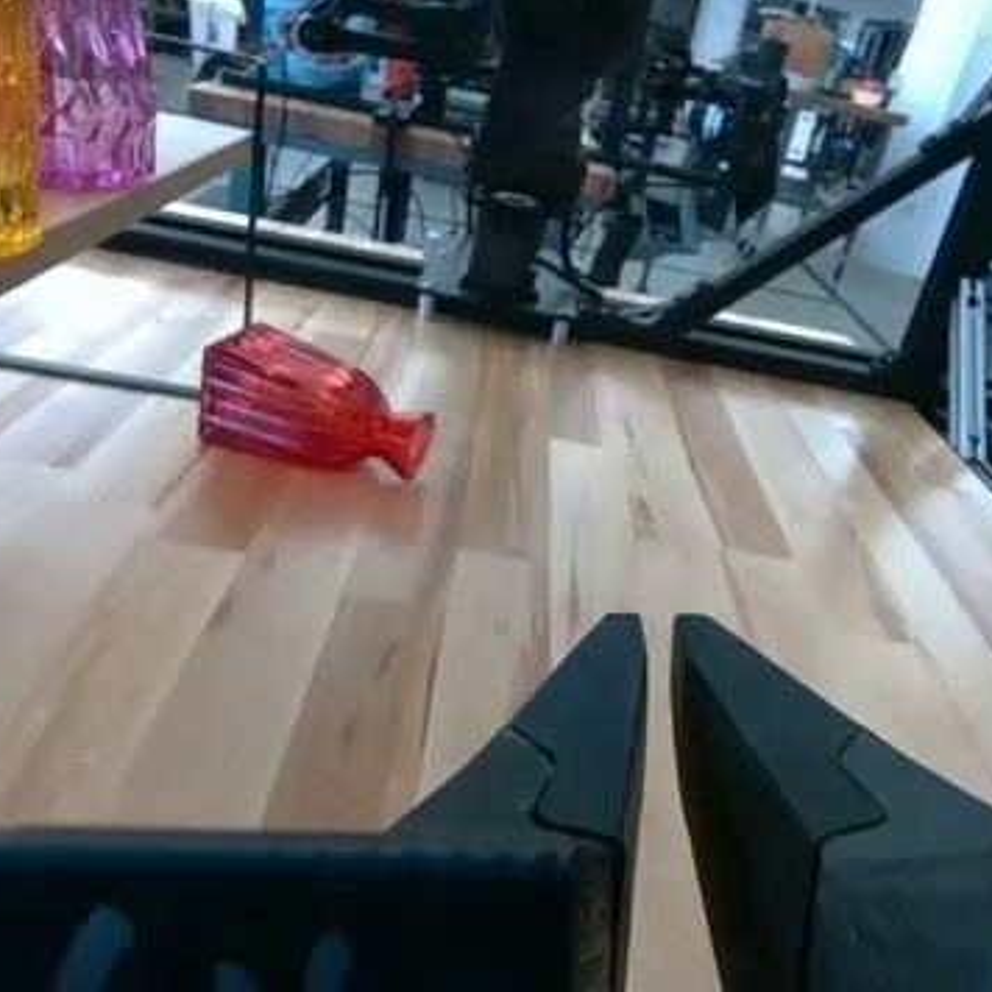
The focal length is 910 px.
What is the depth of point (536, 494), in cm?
48.6
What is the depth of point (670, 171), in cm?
240.4
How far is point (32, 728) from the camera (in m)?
0.278
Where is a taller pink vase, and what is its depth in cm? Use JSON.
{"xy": [98, 96], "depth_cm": 28.2}
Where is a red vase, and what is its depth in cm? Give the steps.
Position in the image: (291, 405)
Endpoints: (205, 375), (432, 432)
Apparent span = sqrt((432 - 205)^2 + (432 - 375)^2) = 234 px
True span ≈ 11.5 cm
Distance = focal length * true span / apparent span = 910 * 11.5 / 234 = 44.7 cm
